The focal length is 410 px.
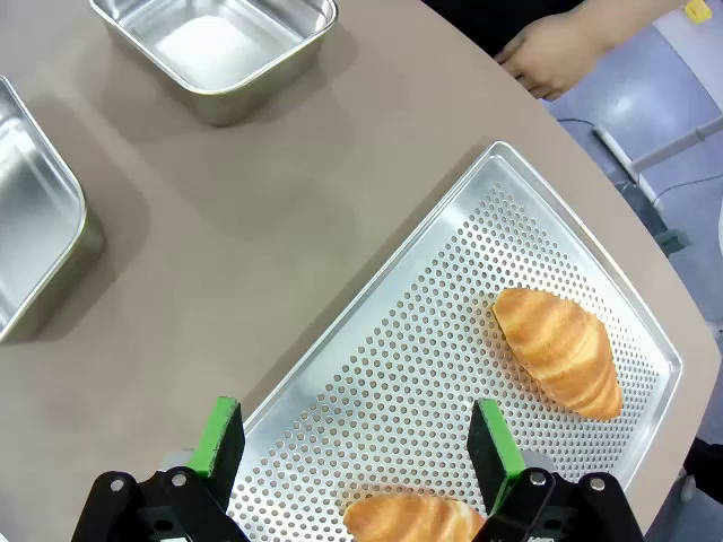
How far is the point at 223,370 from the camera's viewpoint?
0.812ft

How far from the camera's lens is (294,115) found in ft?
0.928

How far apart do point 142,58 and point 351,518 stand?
1.209ft

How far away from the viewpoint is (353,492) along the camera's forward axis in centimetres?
25.2

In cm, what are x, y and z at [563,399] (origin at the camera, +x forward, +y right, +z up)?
(26.4, 14.5, -8.7)

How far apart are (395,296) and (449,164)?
112 millimetres

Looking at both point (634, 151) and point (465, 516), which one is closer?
point (465, 516)

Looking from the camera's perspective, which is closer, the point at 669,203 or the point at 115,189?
the point at 115,189

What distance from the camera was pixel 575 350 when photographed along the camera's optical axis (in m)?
0.250

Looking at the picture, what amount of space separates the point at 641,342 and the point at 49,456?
503 millimetres

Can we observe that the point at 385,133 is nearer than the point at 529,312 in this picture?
No

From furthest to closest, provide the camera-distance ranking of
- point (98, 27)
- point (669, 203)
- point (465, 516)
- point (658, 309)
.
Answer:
point (669, 203) > point (658, 309) > point (98, 27) > point (465, 516)

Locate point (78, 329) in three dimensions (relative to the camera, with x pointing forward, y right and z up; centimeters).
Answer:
(22.9, -19.2, -3.3)

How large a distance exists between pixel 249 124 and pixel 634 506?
492 mm

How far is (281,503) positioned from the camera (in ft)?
0.800

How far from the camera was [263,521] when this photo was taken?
0.785 ft

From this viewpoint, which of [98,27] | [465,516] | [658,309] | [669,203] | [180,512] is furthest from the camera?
[669,203]

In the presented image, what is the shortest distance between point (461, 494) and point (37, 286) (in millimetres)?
310

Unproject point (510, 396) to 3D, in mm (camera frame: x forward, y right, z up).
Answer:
(285, 110, -88)

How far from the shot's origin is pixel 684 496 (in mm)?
1344

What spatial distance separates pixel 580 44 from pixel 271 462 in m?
0.473

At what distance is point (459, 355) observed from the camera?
28.2 centimetres

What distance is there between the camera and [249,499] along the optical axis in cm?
23.8
